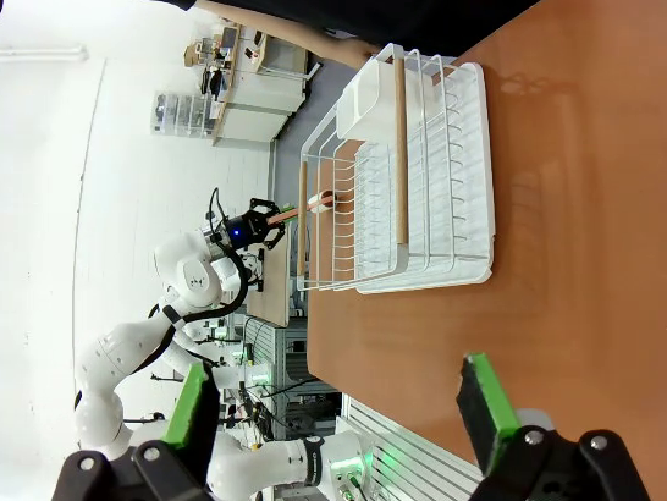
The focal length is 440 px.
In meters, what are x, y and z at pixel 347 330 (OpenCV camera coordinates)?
(0.032, 0.186, 1.018)

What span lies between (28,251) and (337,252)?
2.858 metres

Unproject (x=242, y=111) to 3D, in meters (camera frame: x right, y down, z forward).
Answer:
(-0.712, -1.081, 3.292)

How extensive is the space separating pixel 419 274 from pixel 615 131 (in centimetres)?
41.2

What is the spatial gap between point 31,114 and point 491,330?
3.740 metres

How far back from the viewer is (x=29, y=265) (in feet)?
9.175

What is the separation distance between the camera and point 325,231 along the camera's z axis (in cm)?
126.7

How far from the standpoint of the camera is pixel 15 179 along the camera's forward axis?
2797 millimetres

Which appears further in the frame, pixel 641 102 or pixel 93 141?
pixel 93 141

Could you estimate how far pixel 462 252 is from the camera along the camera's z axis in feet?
2.039

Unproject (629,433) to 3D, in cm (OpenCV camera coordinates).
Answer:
(27.6, 17.0, 32.3)

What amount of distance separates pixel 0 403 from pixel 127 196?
195.1cm

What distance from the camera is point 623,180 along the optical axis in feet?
1.199

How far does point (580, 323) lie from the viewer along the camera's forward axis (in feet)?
1.331

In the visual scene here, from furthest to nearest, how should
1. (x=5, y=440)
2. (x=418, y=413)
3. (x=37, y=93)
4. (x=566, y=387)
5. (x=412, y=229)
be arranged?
1. (x=37, y=93)
2. (x=5, y=440)
3. (x=412, y=229)
4. (x=418, y=413)
5. (x=566, y=387)

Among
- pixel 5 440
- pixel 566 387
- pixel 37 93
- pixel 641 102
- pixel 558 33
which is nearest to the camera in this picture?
pixel 641 102

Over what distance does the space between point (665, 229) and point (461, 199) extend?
0.323 metres

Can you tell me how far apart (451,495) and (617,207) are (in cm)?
51.4

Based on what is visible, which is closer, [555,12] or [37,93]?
[555,12]

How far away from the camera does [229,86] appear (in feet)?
9.976

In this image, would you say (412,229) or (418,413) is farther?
(412,229)

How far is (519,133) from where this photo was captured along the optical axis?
0.520 metres

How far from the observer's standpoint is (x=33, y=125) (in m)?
2.882
